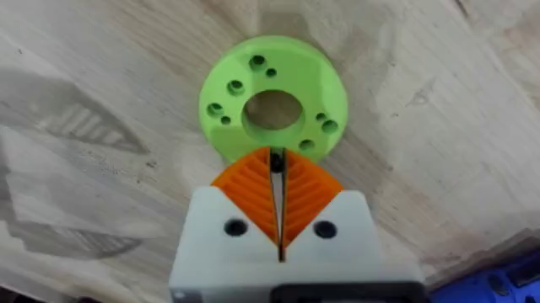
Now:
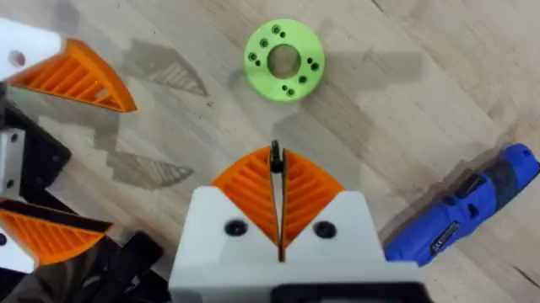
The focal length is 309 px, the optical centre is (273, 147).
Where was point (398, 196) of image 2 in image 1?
[427, 264]
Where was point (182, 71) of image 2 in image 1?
[93, 117]
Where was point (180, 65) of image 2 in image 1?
[86, 107]
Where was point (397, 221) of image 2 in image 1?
hidden
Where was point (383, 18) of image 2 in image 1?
[465, 32]
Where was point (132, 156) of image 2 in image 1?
[47, 226]
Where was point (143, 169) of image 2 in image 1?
[67, 240]
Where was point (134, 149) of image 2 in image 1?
[46, 218]
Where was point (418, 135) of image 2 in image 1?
[474, 201]
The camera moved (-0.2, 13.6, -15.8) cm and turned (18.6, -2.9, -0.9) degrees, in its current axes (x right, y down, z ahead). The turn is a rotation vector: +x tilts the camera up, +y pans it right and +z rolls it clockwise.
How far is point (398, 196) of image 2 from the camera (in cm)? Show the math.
Match in image 1: (427, 264)
Lens distortion: small
With the camera's turn undone = (427, 264) rotated by (-18.6, 2.9, 0.9) degrees = (480, 410)
Shift in y = 410 - 196 = 214 px
Pixels from centre = 410 - 147 = 263 px
Depth = (focal length · move down - pixels from centre · move ahead) / shift = (309 · 13.6 - 263 · (-15.8)) / 214 = (4202.4 - (-4155.4)) / 214 = 8357.8 / 214 = 39.1 cm
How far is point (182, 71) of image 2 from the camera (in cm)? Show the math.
Match in image 1: (93, 117)
Lens distortion: small
With the camera's turn undone = (93, 117) rotated by (-18.6, 2.9, 0.9) degrees = (110, 215)
Shift in y = 215 - 71 = 144 px
Pixels from centre = 215 - 147 = 68 px
Depth = (focal length · move down - pixels from centre · move ahead) / shift = (309 · 13.6 - 68 · (-15.8)) / 144 = (4202.4 - (-1074.4)) / 144 = 5276.8 / 144 = 36.6 cm
